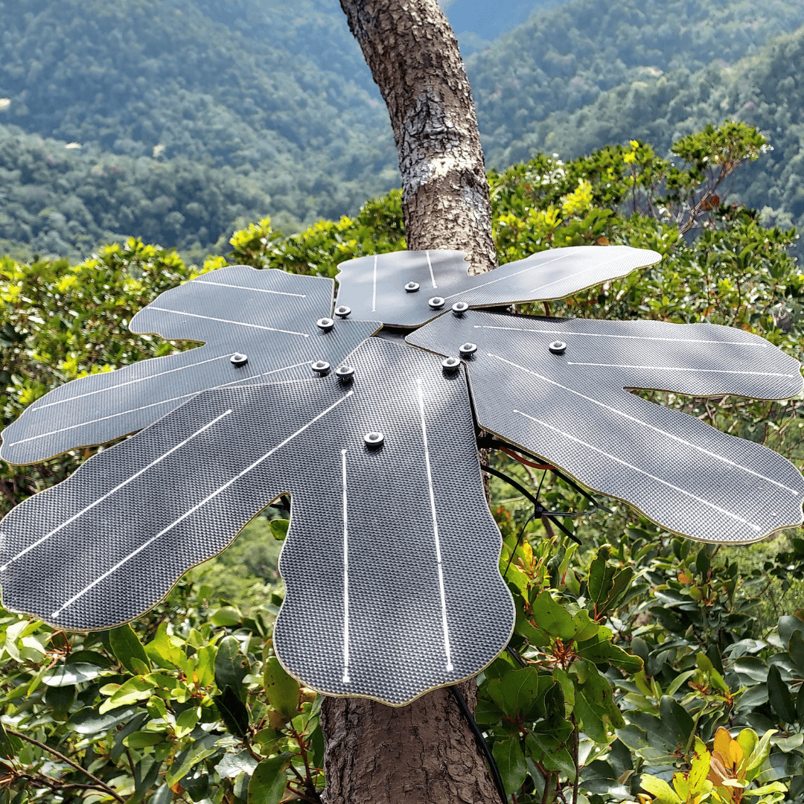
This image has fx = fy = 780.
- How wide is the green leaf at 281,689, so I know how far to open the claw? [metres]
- 0.022 metres
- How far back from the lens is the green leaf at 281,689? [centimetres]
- 49.0 centimetres
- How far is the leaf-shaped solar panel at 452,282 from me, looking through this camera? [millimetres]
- 605 millimetres
